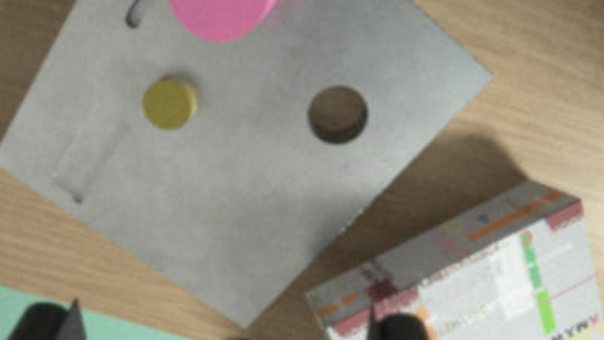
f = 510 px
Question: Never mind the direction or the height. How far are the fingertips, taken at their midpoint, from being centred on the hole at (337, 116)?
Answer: 3.1 cm

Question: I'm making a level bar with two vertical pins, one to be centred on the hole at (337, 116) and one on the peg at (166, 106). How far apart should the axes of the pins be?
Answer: 7.5 cm

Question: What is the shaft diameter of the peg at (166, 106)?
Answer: 2.2 cm

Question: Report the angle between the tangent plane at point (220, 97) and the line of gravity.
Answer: 90°

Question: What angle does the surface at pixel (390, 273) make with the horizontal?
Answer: 90°

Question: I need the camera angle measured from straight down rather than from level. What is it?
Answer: 22°

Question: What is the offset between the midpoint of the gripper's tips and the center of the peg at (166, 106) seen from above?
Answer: 4.8 cm

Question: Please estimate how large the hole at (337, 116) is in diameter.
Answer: 2.7 cm

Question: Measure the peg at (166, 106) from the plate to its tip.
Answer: 1.1 cm

